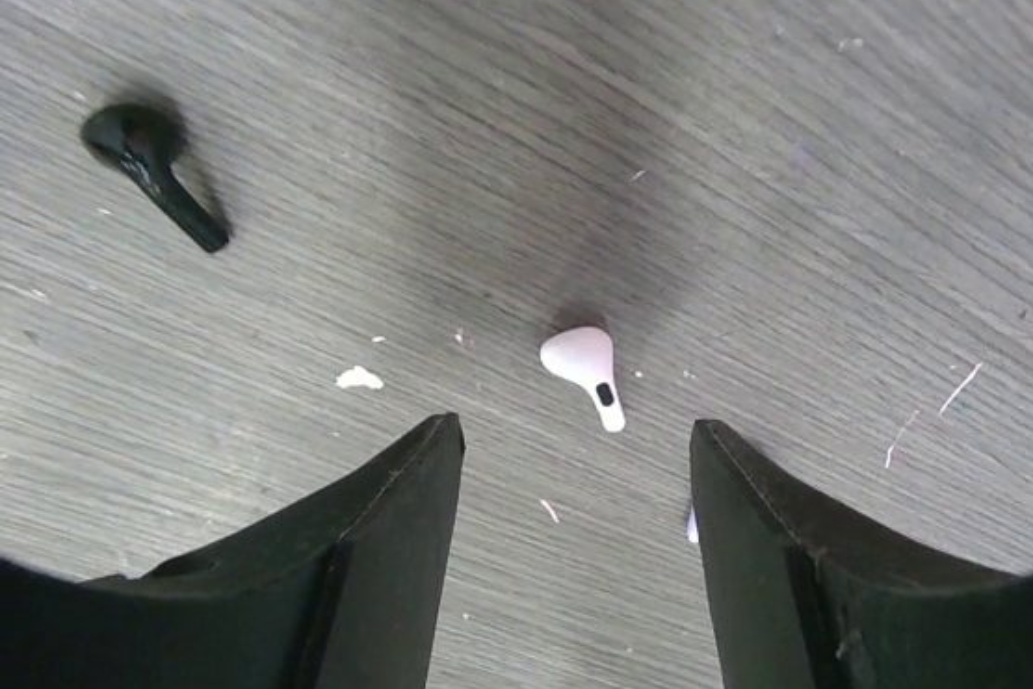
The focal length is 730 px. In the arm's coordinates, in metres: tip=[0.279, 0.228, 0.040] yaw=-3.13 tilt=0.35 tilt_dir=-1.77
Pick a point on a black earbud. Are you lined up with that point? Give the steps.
Black earbud: pixel (134, 140)
Where the gripper would land: (568, 381)
Offset right in the picture ≈ -0.079 m
Offset up in the picture ≈ 0.056 m
Picture right, in the arm's axes = (cos(yaw), sin(yaw)) = (cos(-3.13), sin(-3.13)) = (-1.000, -0.012)
Picture up, in the arm's axes = (-sin(yaw), cos(yaw)) = (0.012, -1.000)
Move = offset right · picture right + offset up · picture up = -0.079 · (-1.000, -0.012) + 0.056 · (0.012, -1.000) = (0.080, -0.055) m
Goal = tip + move = (0.279, 0.228) + (0.080, -0.055) = (0.359, 0.173) m
Distance to move = √(0.080² + (-0.055)²) = 0.097 m
Lined up (within 0.02 m)? 0.097 ≥ 0.02, so no
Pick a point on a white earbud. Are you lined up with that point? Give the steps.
White earbud: pixel (580, 353)
Where the gripper would land: (568, 381)
Offset right in the picture ≈ 0.002 m
Offset up in the picture ≈ 0.006 m
Picture right, in the arm's axes = (cos(yaw), sin(yaw)) = (cos(-3.13), sin(-3.13)) = (-1.000, -0.012)
Picture up, in the arm's axes = (-sin(yaw), cos(yaw)) = (0.012, -1.000)
Move = offset right · picture right + offset up · picture up = 0.002 · (-1.000, -0.012) + 0.006 · (0.012, -1.000) = (-0.002, -0.006) m
Goal = tip + move = (0.279, 0.228) + (-0.002, -0.006) = (0.277, 0.222) m
Distance to move = √((-0.002)² + (-0.006)²) = 0.006 m
Lined up (within 0.02 m)? 0.006 < 0.02, so yes
